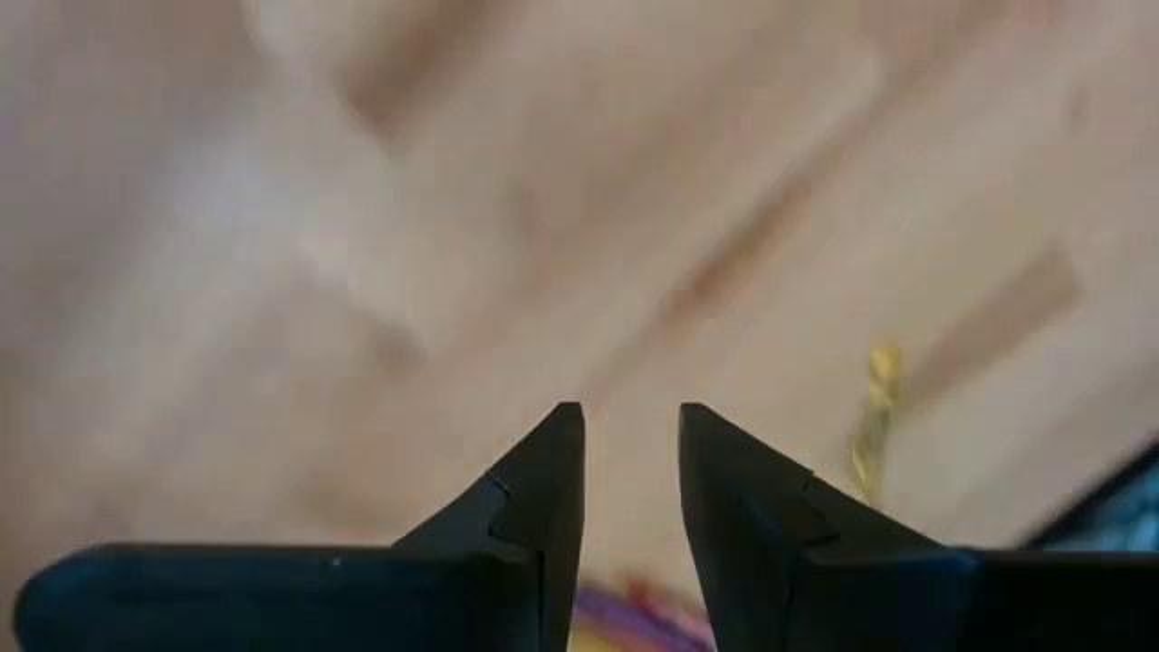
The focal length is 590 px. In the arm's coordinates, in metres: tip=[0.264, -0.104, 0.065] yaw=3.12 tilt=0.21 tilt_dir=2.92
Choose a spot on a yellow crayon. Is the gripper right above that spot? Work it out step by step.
Yellow crayon: at (875, 421)
Spot straight below the gripper: (563, 297)
Error right in the picture ≈ 0.123 m
Error up in the picture ≈ -0.061 m
Picture right, in the arm's axes = (cos(yaw), sin(yaw)) = (cos(3.12), sin(3.12)) = (-1.000, 0.022)
Picture up, in the arm's axes = (-sin(yaw), cos(yaw)) = (-0.022, -1.000)
Move = error right · picture right + error up · picture up = 0.123 · (-1.000, 0.022) + (-0.061) · (-0.022, -1.000) = (-0.122, 0.064) m
Target = tip + move = (0.264, -0.104) + (-0.122, 0.064) = (0.142, -0.040) m
Length of the move = √((-0.122)² + 0.064²) = 0.138 m
Lined up (within 0.02 m)? 0.138 ≥ 0.02, so no
